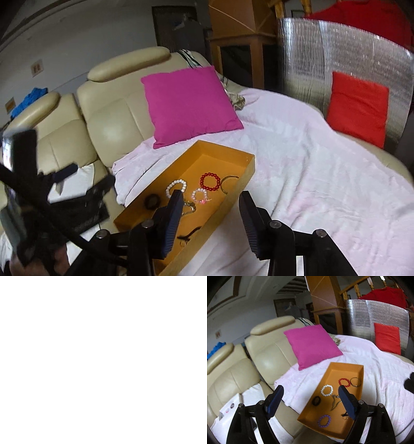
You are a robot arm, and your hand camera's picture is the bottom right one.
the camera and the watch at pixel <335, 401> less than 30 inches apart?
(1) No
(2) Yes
(2) Yes
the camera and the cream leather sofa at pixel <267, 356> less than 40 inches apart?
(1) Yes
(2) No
(1) Yes
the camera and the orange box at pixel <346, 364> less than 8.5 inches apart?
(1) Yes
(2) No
(2) No
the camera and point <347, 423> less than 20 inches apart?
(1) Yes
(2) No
(1) Yes
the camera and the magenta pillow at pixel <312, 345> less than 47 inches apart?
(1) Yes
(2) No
(1) Yes
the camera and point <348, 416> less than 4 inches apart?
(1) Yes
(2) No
(2) No
